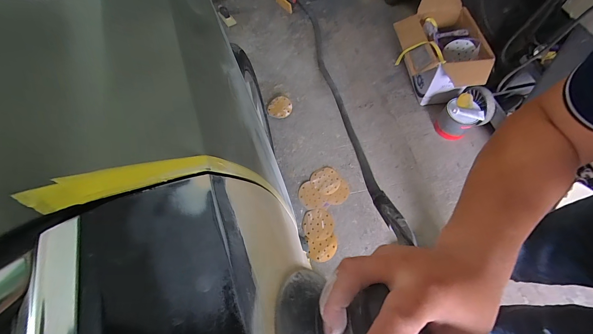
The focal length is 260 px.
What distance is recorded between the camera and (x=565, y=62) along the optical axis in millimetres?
888

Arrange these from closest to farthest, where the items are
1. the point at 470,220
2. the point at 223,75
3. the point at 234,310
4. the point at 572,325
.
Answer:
the point at 234,310
the point at 470,220
the point at 223,75
the point at 572,325

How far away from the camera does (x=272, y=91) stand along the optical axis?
1.61 meters

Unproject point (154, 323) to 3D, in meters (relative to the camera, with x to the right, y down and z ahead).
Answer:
(-0.072, 0.080, 0.130)

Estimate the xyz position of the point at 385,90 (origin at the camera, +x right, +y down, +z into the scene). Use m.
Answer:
(0.545, -0.473, 1.572)

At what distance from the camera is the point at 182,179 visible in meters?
0.19

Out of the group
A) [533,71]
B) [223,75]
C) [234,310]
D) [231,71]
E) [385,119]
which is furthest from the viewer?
[385,119]

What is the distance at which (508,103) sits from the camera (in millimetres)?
1358

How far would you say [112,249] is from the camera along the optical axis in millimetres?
137

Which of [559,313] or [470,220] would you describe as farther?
[559,313]

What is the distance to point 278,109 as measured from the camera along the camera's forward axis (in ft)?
4.96

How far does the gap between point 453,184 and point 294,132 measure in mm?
861

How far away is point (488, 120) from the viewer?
1.28m

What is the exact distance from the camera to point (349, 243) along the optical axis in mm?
1190

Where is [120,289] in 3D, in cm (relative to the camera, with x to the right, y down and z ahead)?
(-9.0, 6.2, 13.0)

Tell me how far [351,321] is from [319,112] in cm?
141.7

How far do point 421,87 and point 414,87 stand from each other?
0.08 m

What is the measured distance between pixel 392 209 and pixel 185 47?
51.8 cm

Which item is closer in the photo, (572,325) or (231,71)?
(231,71)

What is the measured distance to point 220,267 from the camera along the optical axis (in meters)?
0.17

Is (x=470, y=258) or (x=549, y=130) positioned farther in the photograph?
(x=549, y=130)

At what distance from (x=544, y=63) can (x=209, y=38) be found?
1343mm

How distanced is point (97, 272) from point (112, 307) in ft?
0.06
